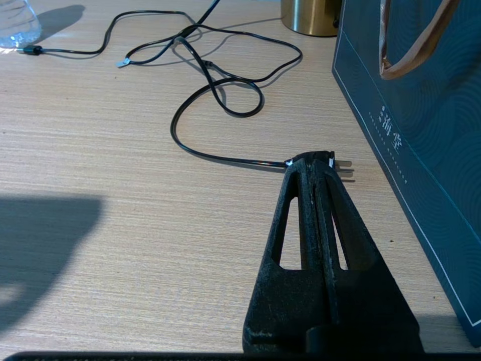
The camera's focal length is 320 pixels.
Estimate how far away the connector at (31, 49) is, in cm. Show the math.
Real size ≈ 3.4 cm
Endpoints: (17, 48), (42, 51)
Apparent size = √((42 − 17)² + (51 − 48)²) = 25 px
Depth = focal length × real size ÷ apparent size = 320 × 3.4 ÷ 25 = 43.5 cm
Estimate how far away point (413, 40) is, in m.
0.217
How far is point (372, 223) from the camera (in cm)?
26.2
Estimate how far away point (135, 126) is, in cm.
33.0
